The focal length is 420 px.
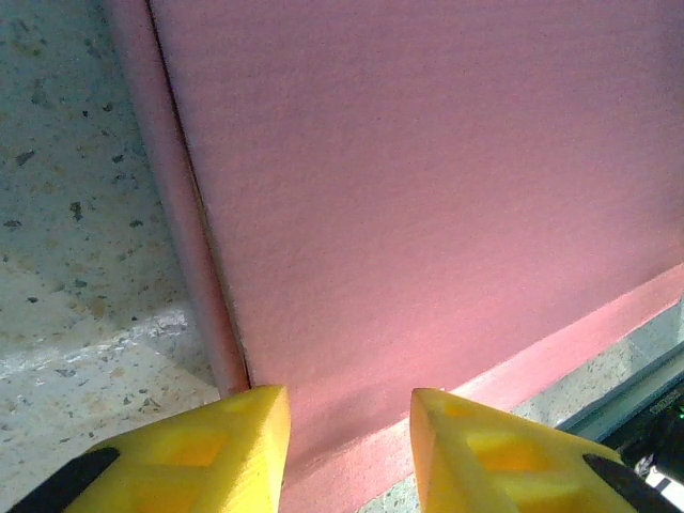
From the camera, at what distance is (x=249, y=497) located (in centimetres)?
6.3

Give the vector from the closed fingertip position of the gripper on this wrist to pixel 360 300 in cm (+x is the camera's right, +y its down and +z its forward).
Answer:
(0.3, -2.4, 0.5)

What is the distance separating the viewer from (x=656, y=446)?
0.35 metres

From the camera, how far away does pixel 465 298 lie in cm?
11.8

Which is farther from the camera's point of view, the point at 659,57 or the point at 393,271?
the point at 659,57

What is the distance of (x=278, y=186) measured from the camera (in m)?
0.08

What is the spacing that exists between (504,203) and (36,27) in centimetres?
11.5

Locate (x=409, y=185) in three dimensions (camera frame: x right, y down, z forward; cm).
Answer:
(1.6, -1.6, 9.6)

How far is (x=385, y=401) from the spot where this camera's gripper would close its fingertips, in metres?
0.03

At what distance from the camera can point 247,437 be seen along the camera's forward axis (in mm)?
67

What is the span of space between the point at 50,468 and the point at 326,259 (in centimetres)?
9.5

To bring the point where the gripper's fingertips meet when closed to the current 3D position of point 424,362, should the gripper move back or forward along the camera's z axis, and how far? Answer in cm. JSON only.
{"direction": "forward", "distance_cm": 2.5}

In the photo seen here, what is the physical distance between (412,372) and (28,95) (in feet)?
0.36

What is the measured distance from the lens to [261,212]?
8.0 centimetres

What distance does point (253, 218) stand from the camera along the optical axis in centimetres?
8.0

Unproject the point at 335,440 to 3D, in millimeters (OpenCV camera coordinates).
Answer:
(-2, 48, 108)

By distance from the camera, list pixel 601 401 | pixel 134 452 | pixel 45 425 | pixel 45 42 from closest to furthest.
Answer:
1. pixel 134 452
2. pixel 45 42
3. pixel 45 425
4. pixel 601 401

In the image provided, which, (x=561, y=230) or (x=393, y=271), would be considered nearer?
(x=393, y=271)

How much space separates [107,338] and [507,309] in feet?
0.38

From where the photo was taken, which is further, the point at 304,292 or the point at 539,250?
the point at 539,250

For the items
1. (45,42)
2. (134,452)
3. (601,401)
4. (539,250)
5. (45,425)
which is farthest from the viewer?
(601,401)

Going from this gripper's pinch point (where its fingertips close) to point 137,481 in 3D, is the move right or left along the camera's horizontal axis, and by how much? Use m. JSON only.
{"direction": "left", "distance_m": 0.030}

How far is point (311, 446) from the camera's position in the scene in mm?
104

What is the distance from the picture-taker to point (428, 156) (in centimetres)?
9.6

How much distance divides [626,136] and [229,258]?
13.6 cm

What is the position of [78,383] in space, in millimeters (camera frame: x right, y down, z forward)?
(-68, 33, 106)

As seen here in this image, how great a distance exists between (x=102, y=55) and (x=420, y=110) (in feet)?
0.23
